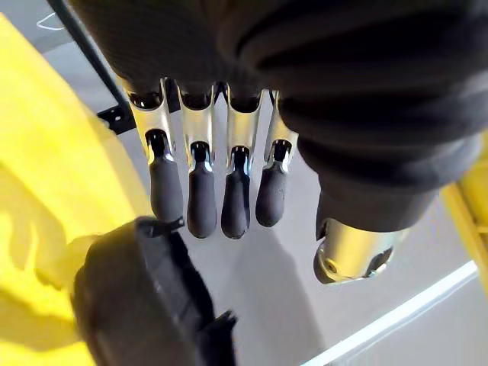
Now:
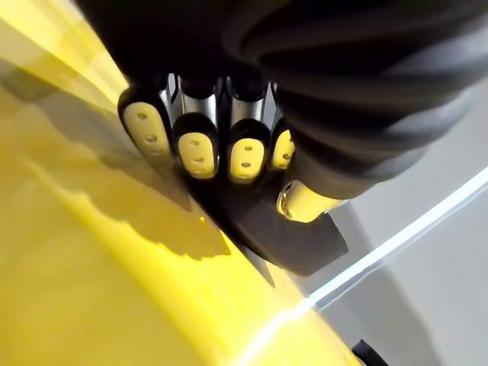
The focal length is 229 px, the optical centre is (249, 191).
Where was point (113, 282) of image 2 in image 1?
out of view
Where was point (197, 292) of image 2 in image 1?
out of view
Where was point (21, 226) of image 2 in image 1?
out of view
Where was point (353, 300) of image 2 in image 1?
out of view
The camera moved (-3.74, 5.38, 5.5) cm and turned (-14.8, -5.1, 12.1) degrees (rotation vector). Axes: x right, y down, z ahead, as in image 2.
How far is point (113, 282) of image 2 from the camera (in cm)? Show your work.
Same point in image 1: out of view, so can't triangulate
Estimated depth ≈ 4.4 cm
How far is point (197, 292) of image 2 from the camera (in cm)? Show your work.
Same point in image 1: out of view, so can't triangulate
Estimated depth ≈ 5.0 cm
